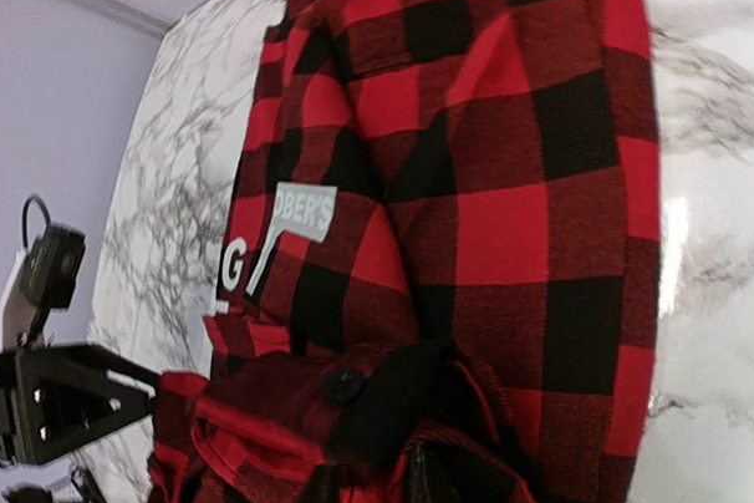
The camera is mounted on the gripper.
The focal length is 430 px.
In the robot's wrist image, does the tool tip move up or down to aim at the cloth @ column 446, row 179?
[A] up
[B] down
A
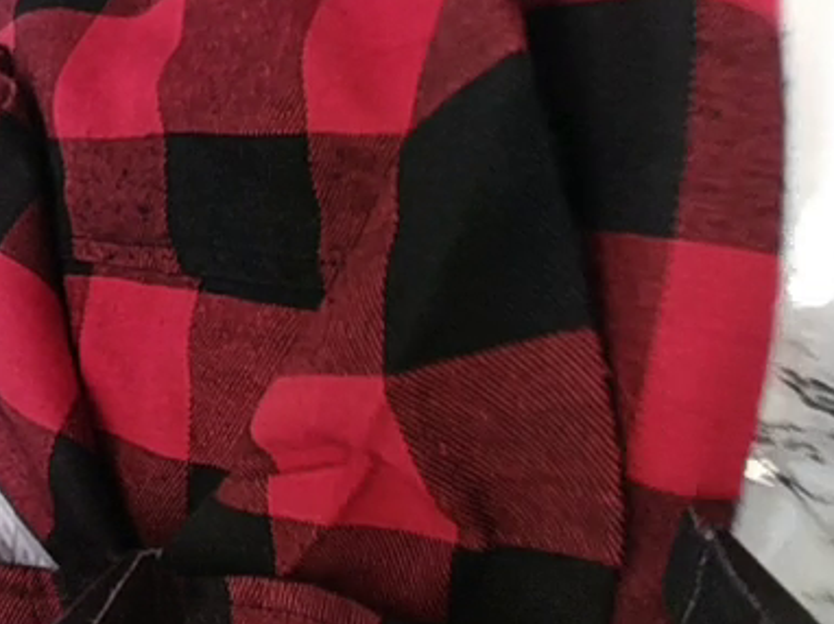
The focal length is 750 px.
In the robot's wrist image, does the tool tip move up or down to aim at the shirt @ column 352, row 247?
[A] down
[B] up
B
